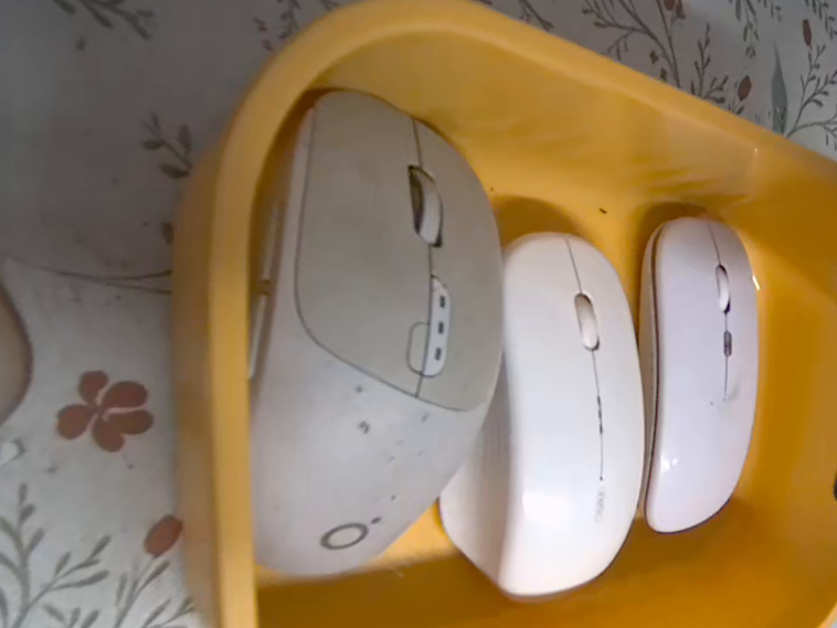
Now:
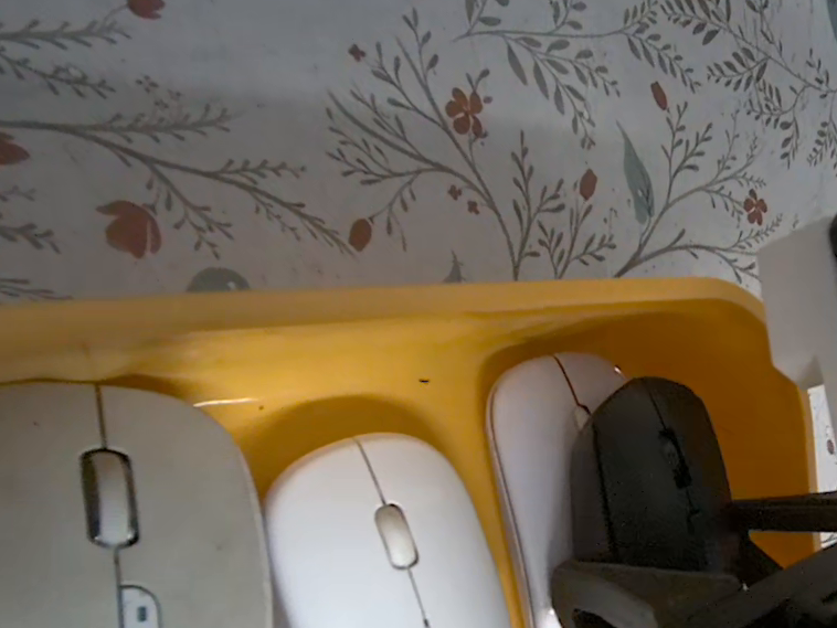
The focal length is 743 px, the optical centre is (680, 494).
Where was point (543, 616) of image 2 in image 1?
[665, 441]
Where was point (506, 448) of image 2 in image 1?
[663, 283]
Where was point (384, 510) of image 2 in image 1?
[580, 297]
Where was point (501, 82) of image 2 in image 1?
out of view
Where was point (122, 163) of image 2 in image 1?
out of view
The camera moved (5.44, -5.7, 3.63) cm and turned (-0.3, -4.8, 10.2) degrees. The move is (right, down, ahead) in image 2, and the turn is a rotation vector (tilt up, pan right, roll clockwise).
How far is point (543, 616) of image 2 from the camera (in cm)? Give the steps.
Match in image 1: (665, 441)
Lens distortion: small
Without the rotation = (665, 441) rotated by (0.3, 4.8, -10.2) degrees = (717, 435)
Parallax in y = 435 - 616 = -181 px
Pixels from centre = 435 - 494 = -59 px
Depth = (focal length * move down - pixels from centre * move ahead) / parallax = (743 * (-5.7) - (-59) * 3.63) / (-181) = (-4235.1 - (-214.17)) / (-181) = -4020.93 / (-181) = 22.2 cm
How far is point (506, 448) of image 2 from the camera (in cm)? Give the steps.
Match in image 1: (663, 283)
Lens distortion: small, but non-square pixels can throw off triangulation
Estimated depth: about 21.3 cm
